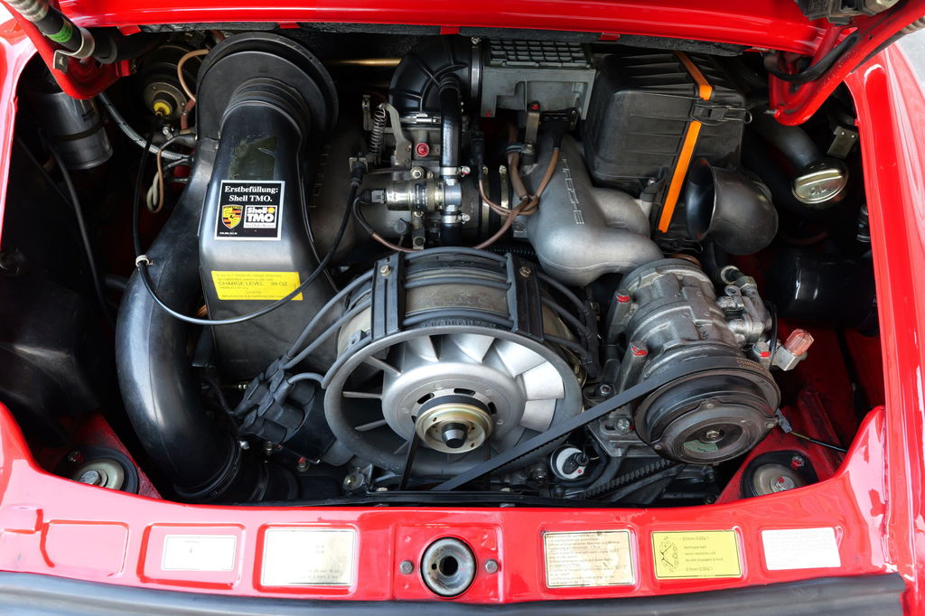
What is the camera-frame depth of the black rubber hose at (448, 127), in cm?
75.0
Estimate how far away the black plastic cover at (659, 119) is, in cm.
82.7
